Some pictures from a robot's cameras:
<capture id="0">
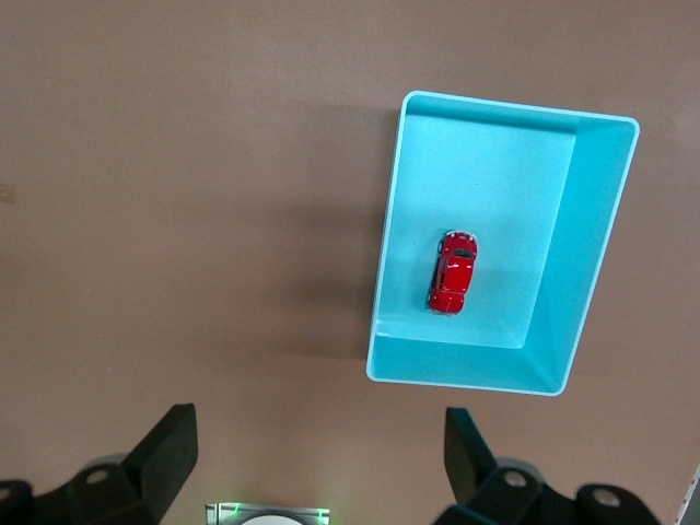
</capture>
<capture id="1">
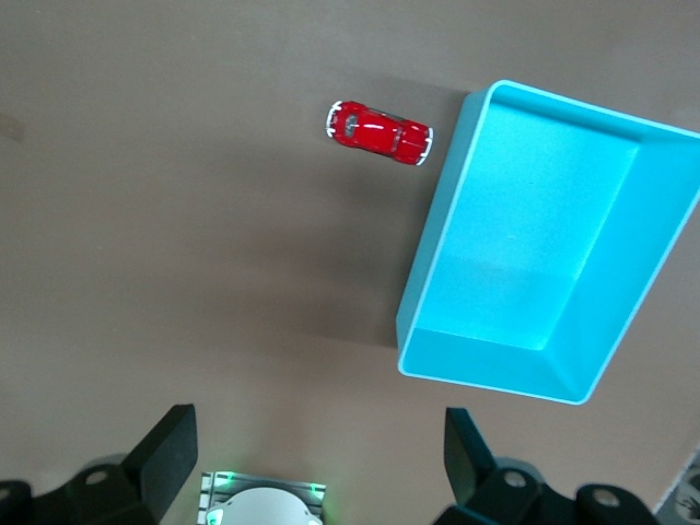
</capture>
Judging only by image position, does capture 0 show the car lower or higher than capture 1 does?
lower
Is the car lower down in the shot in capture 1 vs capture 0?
no
